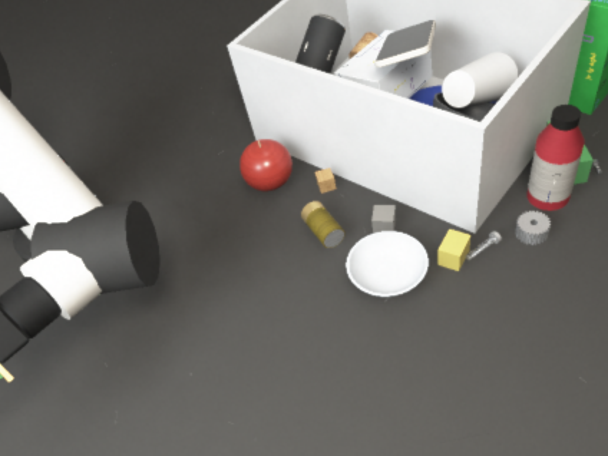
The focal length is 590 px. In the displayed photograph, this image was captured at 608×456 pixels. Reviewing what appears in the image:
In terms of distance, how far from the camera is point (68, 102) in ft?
3.67

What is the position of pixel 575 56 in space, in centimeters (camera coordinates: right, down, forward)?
(35.2, -22.1, 79.1)

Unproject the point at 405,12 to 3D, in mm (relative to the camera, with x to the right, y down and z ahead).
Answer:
(152, -325, 922)

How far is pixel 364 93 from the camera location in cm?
71.2

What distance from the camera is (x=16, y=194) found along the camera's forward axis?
2.025 feet

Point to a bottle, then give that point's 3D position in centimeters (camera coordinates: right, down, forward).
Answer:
(557, 159), at (29.3, -7.8, 69.7)

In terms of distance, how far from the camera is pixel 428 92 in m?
0.92

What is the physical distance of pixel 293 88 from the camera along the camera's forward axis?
794 mm

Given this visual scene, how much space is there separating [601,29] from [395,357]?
1.610 feet

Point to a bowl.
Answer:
(387,264)

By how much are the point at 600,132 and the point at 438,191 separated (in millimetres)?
269

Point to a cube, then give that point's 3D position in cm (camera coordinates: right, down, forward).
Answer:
(383, 218), at (10.2, -1.1, 76.3)

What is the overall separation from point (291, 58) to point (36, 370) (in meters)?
0.58

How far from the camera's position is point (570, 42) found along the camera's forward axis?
745 mm

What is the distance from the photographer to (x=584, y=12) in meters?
0.74

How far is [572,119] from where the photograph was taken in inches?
26.32
